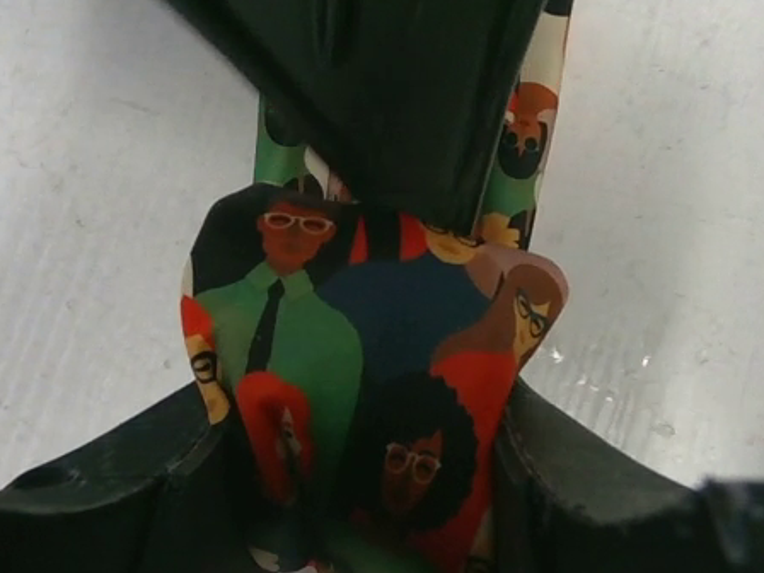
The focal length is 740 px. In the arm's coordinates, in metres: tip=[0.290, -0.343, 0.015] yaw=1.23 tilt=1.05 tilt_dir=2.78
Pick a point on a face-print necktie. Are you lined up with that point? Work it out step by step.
Face-print necktie: pixel (263, 341)
Spot straight below the gripper: (376, 342)
Error right in the image ≈ -0.013 m
Error up in the image ≈ -0.003 m
Image right, in the arm's axes = (cos(yaw), sin(yaw)) = (cos(1.23), sin(1.23)) = (0.334, 0.942)
Image up, in the arm's axes = (-sin(yaw), cos(yaw)) = (-0.942, 0.334)
Move = error right × image right + error up × image up = -0.013 × (0.334, 0.942) + (-0.003) × (-0.942, 0.334) = (-0.002, -0.013) m
Target = tip + move = (0.290, -0.343) + (-0.002, -0.013) = (0.288, -0.356) m
Length of the move = √((-0.002)² + (-0.013)²) = 0.013 m
Lined up (within 0.02 m)? 0.013 < 0.02, so yes
